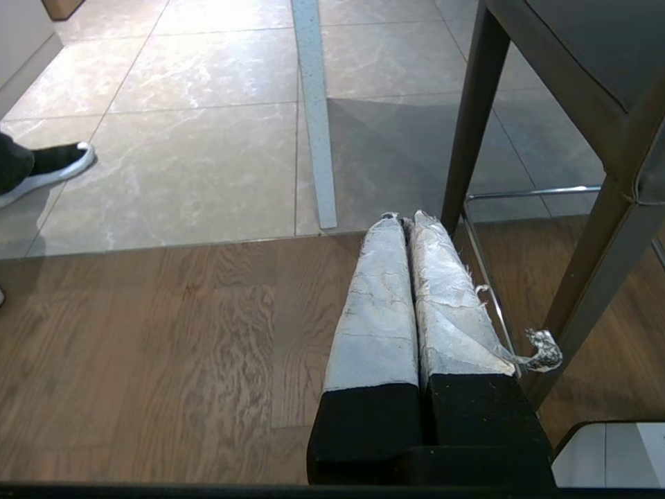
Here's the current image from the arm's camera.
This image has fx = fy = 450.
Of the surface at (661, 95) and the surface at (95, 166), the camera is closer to the surface at (661, 95).
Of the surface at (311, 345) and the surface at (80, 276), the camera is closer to the surface at (311, 345).
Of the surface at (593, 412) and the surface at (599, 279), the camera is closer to the surface at (599, 279).
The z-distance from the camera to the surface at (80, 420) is eighty-one centimetres.
